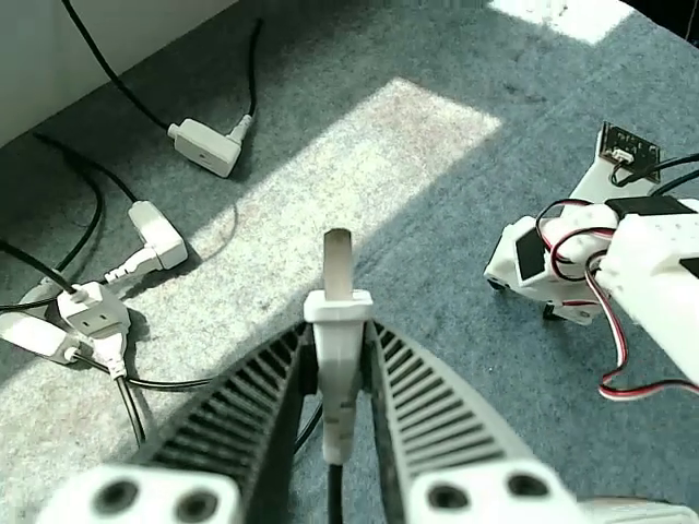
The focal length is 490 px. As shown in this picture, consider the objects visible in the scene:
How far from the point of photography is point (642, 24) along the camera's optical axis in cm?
50.5

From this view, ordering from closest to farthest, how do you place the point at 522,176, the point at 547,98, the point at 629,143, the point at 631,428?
the point at 629,143, the point at 631,428, the point at 522,176, the point at 547,98

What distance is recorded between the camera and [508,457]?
81 millimetres

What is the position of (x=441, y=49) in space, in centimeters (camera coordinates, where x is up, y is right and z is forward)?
(20.8, 9.0, 48.6)

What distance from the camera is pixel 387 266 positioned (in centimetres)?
38.9

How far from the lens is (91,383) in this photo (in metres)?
0.349

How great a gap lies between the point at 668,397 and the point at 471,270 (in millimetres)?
166

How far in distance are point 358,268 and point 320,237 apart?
0.133ft

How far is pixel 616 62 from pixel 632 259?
1.153 ft

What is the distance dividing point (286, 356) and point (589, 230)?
189 mm

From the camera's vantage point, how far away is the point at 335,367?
0.125 m

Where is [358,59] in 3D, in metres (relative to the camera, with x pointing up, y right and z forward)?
(0.195, 0.009, 0.478)

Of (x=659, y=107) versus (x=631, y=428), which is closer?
(x=631, y=428)

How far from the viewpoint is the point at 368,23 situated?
49.9 centimetres

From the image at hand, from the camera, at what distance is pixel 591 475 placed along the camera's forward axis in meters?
0.335

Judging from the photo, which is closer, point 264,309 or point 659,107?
point 264,309

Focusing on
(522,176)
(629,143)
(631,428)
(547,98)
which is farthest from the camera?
(547,98)

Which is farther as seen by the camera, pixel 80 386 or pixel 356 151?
pixel 356 151

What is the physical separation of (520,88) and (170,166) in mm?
327

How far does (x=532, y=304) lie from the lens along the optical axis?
381 mm

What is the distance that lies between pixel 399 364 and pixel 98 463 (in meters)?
0.302

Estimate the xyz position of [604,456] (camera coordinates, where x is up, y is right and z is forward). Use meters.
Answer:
(-0.134, 0.175, 0.340)

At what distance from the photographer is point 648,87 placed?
47.0cm
